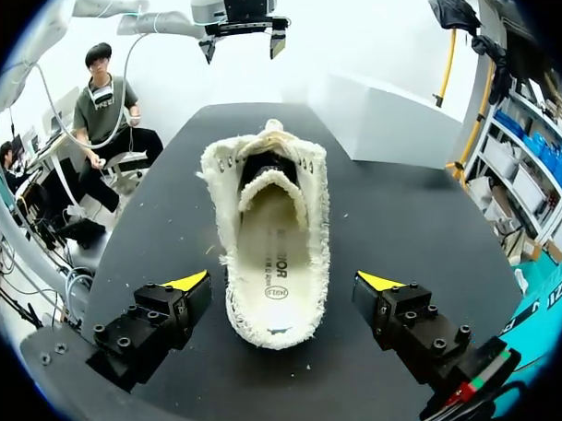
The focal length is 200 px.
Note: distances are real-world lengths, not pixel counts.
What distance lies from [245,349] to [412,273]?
0.612 ft

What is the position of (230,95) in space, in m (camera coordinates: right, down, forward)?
(-0.391, -0.875, 1.262)

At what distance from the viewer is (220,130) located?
15.89 inches

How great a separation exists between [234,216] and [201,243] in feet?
0.238

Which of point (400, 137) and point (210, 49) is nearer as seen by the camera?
point (210, 49)

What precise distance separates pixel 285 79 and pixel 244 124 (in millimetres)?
1089

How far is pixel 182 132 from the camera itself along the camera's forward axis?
0.407 meters

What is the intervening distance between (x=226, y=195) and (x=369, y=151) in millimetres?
290

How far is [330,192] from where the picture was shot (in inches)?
10.41

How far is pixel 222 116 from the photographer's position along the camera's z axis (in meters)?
0.477

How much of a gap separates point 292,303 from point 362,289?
6.3cm

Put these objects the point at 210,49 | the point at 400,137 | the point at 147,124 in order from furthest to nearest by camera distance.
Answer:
the point at 147,124 → the point at 400,137 → the point at 210,49

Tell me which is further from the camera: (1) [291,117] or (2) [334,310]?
(1) [291,117]

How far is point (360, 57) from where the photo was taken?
1.041m

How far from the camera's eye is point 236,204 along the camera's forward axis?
0.162 metres

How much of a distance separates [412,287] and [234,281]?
0.347 ft

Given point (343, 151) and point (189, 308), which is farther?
point (343, 151)

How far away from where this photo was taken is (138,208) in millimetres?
222

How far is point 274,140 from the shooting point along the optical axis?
18.6cm

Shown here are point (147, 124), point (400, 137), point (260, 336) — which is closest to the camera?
point (260, 336)

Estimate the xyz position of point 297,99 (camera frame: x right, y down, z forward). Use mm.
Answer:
(124, -851, 1323)

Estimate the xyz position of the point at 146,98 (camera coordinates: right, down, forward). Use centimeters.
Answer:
(-112.6, -92.8, 112.5)

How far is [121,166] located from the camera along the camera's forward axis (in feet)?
4.717
